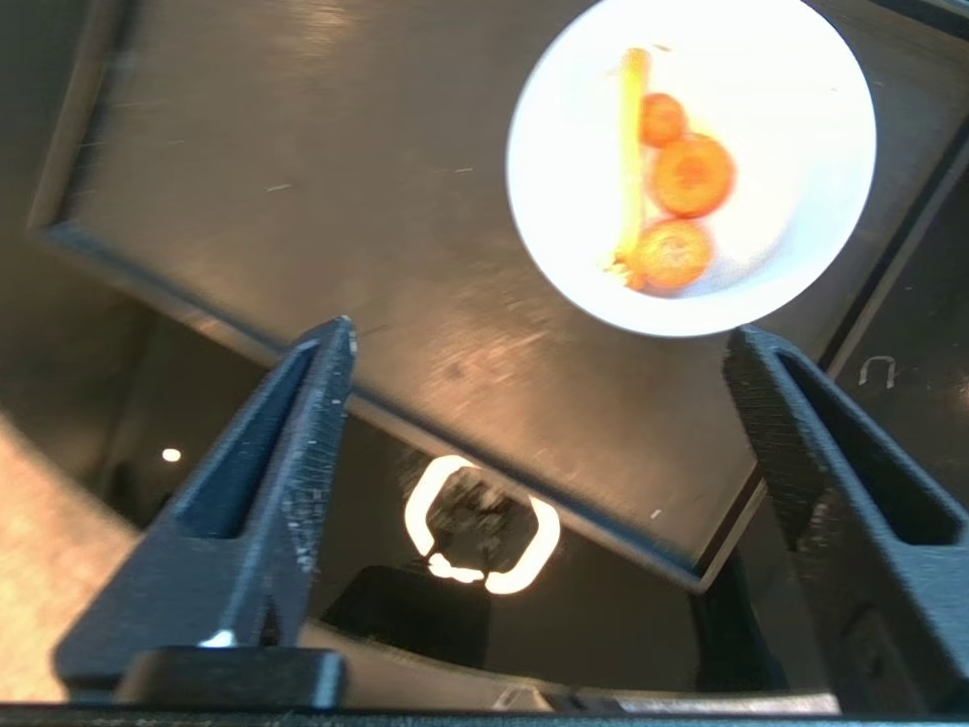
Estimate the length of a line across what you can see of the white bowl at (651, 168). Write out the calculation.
Real size ≈ 12.5 cm
Edge pixels: (507, 168), (873, 168)
Size in the image = 873 − 507 = 366 px
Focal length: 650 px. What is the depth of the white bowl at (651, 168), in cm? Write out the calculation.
Depth = focal length × real size ÷ size in the image = 650 × 12.5 ÷ 366 = 22.2 cm
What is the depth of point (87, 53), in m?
0.320
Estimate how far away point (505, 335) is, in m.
0.294
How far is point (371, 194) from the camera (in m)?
0.299
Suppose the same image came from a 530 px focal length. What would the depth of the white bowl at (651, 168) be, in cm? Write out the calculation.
Depth = focal length × real size ÷ size in the image = 530 × 12.5 ÷ 366 = 18.1 cm
